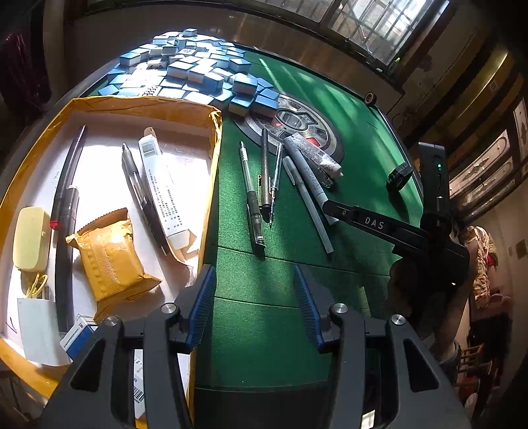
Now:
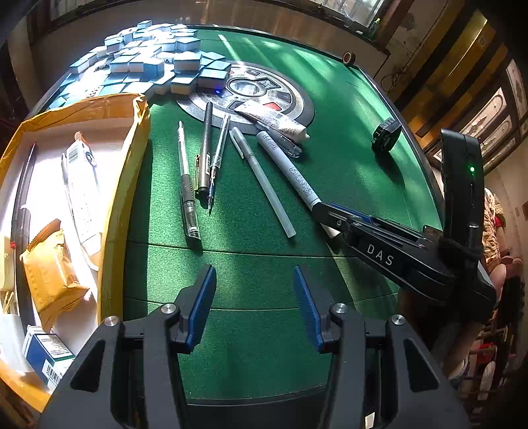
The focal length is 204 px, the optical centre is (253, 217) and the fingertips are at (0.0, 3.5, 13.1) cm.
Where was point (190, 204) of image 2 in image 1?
[257, 216]
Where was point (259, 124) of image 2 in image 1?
[303, 156]
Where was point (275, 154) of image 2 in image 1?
[314, 183]
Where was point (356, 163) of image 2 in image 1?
[374, 199]
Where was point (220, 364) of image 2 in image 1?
[271, 355]
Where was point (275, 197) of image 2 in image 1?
[318, 219]
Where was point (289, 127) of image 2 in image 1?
[328, 164]
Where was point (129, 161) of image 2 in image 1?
[215, 169]
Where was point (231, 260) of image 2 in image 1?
[286, 267]
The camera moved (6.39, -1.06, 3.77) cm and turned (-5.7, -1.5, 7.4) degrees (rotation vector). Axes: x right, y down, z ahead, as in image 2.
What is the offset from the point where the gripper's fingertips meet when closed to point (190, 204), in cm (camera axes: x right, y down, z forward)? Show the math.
Same point in image 1: (257, 216)
Lens distortion: small
Corrected for the turn = (257, 216) rotated by (5.7, 1.5, -7.4) degrees = (261, 195)
Disparity in x = 261 - 190 = 71 px
Pixels from centre = 261 - 253 = 8 px
Depth = (focal length * move right - pixels from centre * move ahead) / disparity = (204 * 6.39 - 8 * 3.77) / 71 = (1303.56 - 30.16) / 71 = 1273.4 / 71 = 17.9 cm
Right of the camera: about -5.8 cm
Down from the camera: about -1.2 cm
From the fingertips = (right, down, depth) - fingertips = (-5.8, -1.2, 17.9) - (0.0, 3.5, 13.1) = (-5.8, -4.7, 4.8) cm
Between the fingers? no
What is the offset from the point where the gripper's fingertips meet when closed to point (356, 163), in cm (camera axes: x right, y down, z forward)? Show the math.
Same point in image 1: (374, 199)
Lens distortion: too large to triangulate
Estimated depth: about 26.6 cm
Right of the camera: about 15.1 cm
Down from the camera: about -7.9 cm
From the fingertips = (right, down, depth) - fingertips = (15.1, -7.9, 26.6) - (0.0, 3.5, 13.1) = (15.1, -11.4, 13.5) cm
Between the fingers? no
